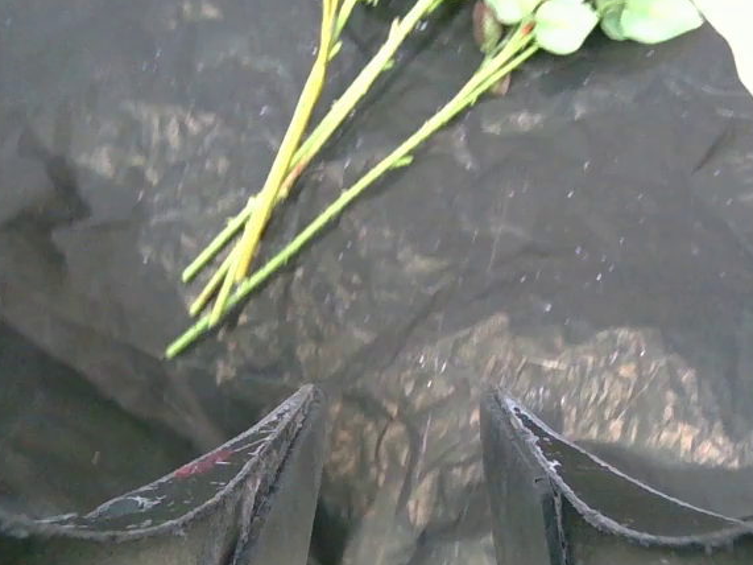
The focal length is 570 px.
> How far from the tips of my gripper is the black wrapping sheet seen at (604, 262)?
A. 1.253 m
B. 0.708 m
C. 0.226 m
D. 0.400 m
C
